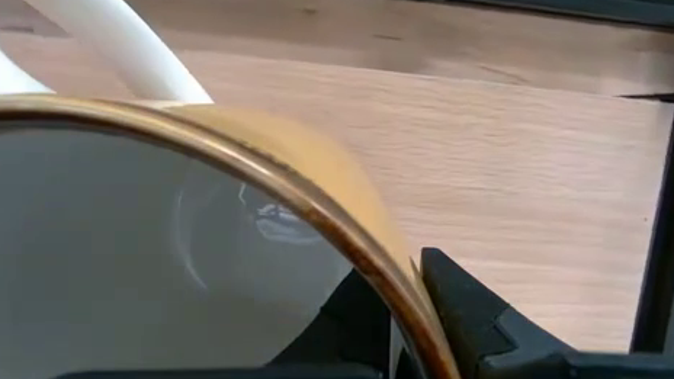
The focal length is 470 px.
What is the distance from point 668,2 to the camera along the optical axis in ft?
0.66

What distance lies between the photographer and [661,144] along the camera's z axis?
0.603ft

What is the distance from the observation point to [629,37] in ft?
0.73

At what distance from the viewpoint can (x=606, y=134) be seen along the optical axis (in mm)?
182

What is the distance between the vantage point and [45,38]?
20.7 centimetres

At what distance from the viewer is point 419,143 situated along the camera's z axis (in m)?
0.18

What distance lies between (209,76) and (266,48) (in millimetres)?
51

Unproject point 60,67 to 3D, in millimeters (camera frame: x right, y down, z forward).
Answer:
(-121, -53, 209)

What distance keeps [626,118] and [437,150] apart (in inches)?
3.05

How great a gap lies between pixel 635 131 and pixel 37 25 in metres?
0.25

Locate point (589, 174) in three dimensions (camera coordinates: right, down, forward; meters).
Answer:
(0.101, -0.006, 0.184)

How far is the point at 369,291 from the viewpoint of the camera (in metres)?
0.08

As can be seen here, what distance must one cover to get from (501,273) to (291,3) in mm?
149

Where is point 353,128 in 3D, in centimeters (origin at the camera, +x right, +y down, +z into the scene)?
(0.6, -2.3, 17.6)

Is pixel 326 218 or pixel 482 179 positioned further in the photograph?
pixel 482 179

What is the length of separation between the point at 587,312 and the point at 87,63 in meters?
0.24

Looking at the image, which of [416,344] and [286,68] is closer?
[416,344]

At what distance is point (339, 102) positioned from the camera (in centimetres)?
17.5

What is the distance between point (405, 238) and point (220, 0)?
5.22 inches

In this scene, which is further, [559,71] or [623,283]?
[559,71]

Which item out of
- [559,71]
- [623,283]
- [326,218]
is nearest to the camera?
[326,218]

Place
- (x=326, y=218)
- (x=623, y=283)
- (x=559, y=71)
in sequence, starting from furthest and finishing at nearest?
(x=559, y=71) > (x=623, y=283) > (x=326, y=218)

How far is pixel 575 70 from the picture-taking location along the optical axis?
0.22 meters
